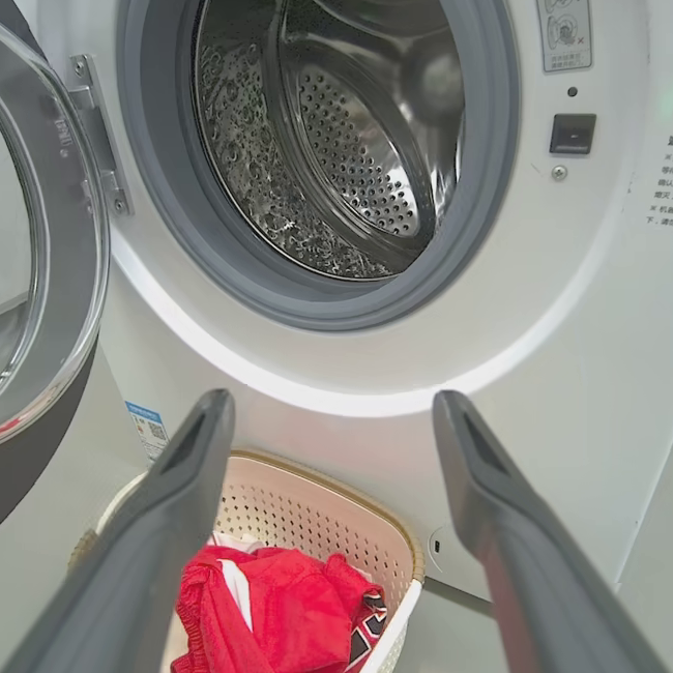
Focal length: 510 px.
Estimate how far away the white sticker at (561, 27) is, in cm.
25.5
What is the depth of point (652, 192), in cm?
26.8
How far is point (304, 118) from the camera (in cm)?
76.5
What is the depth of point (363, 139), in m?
0.74
